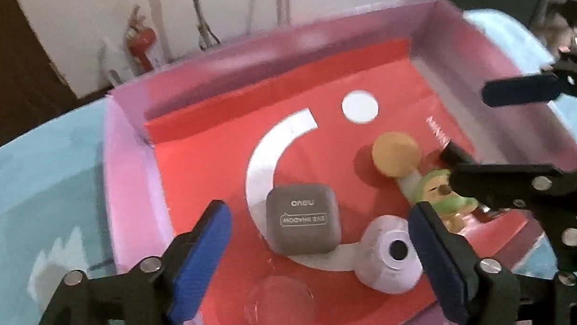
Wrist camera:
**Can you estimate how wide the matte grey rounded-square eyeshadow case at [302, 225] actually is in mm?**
Around 47 mm.

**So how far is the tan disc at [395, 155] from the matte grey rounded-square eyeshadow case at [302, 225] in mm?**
Around 85 mm.

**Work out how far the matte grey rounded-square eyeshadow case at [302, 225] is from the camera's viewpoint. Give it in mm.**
Around 175 mm.

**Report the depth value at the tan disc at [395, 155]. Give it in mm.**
Around 209 mm.

